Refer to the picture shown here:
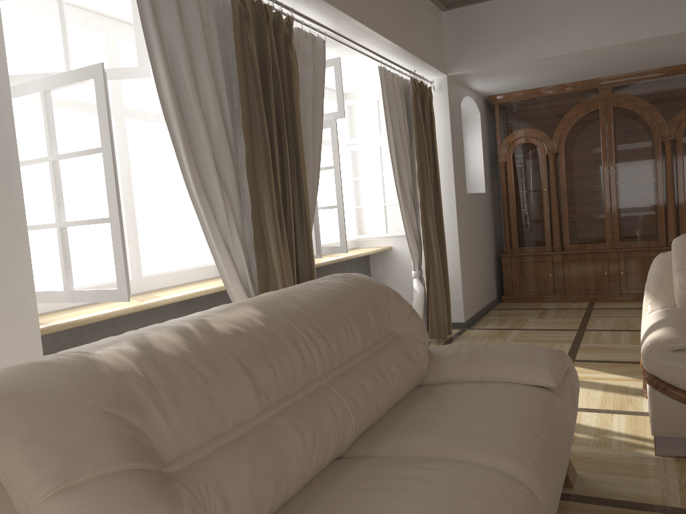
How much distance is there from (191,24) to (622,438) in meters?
2.68

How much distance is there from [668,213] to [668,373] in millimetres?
4013

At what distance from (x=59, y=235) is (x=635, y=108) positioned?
219 inches

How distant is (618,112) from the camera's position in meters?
6.02

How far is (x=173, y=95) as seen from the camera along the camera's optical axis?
235cm

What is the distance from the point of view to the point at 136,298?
3101mm

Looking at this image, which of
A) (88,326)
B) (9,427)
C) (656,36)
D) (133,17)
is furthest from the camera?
(656,36)

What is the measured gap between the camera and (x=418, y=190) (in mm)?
5053

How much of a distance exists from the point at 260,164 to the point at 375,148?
3.08 meters

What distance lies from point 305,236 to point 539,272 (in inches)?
163

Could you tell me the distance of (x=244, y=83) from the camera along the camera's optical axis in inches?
107

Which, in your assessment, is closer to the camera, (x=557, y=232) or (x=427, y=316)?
(x=427, y=316)

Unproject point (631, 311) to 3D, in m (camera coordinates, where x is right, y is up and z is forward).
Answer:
(2.73, -0.52, 5.61)

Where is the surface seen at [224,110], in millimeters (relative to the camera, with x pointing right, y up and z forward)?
(-534, 660, 2667)

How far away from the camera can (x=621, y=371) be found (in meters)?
3.79

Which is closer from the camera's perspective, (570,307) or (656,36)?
(656,36)

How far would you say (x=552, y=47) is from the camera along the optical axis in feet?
16.1

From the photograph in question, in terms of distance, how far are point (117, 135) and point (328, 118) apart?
151 centimetres

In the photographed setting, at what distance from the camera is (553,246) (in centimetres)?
639

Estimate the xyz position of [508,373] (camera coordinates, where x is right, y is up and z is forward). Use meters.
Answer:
(0.62, -0.44, 2.24)

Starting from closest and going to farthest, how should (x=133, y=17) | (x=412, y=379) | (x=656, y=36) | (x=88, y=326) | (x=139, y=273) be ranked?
(x=412, y=379) → (x=133, y=17) → (x=88, y=326) → (x=139, y=273) → (x=656, y=36)

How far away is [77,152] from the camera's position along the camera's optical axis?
234 cm

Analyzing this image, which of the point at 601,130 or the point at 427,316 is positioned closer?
the point at 427,316
